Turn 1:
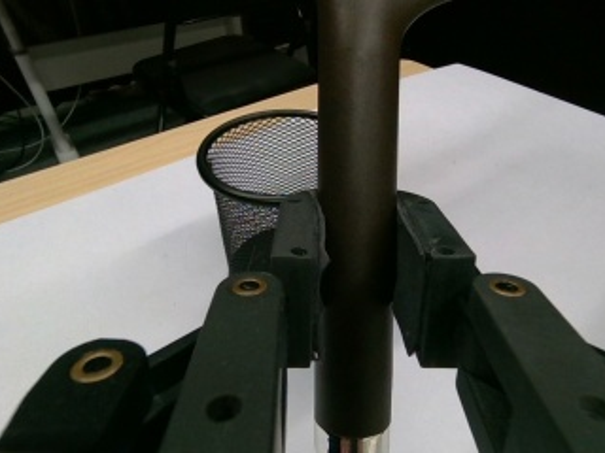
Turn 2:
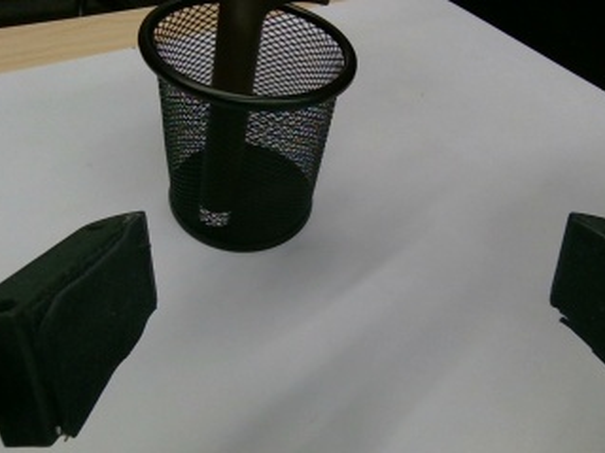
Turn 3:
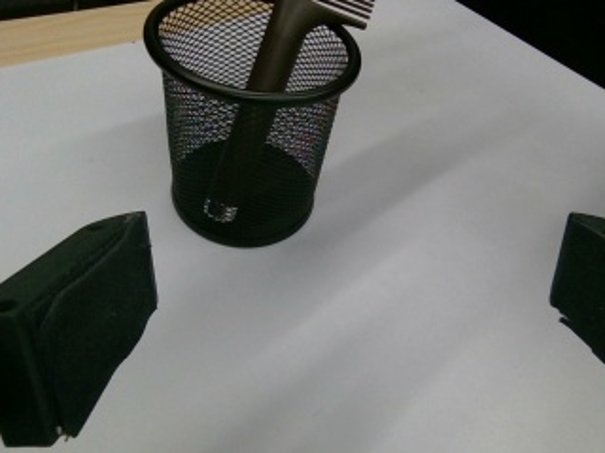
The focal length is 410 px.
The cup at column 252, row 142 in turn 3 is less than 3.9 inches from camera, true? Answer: no
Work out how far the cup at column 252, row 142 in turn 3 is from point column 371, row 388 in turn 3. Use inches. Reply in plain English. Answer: Taking depth into account, the cup at column 252, row 142 in turn 3 and point column 371, row 388 in turn 3 are 4.8 inches apart.
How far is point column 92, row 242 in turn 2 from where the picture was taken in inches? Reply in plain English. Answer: Along the camera's viewing axis, point column 92, row 242 in turn 2 is 3.0 inches out.
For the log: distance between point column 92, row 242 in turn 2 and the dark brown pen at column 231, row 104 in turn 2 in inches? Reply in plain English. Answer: The direct distance between point column 92, row 242 in turn 2 and the dark brown pen at column 231, row 104 in turn 2 works out to 3.5 inches.
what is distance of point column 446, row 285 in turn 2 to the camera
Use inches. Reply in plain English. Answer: Point column 446, row 285 in turn 2 is at a depth of 9.1 inches.
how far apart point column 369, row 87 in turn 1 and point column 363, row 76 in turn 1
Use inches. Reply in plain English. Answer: Taking depth into account, point column 369, row 87 in turn 1 and point column 363, row 76 in turn 1 are 0.1 inches apart.
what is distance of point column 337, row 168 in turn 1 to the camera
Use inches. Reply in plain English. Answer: The picture puts point column 337, row 168 in turn 1 at a depth of 3.3 inches.
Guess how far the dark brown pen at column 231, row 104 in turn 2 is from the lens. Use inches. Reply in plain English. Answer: The dark brown pen at column 231, row 104 in turn 2 is at a depth of 5.9 inches.
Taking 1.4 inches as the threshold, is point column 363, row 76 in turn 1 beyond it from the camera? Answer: yes
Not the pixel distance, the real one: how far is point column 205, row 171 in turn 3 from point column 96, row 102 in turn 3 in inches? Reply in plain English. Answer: Going straight from point column 205, row 171 in turn 3 to point column 96, row 102 in turn 3 covers 5.5 inches.
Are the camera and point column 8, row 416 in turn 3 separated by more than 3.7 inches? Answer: no
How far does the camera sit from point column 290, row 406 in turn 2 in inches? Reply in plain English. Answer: From the lens, point column 290, row 406 in turn 2 is about 7.0 inches away.
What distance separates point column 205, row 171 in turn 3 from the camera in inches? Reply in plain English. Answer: Along the camera's viewing axis, point column 205, row 171 in turn 3 is 7.5 inches out.
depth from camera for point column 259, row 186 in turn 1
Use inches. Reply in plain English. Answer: The camera sees point column 259, row 186 in turn 1 at a depth of 10.6 inches.
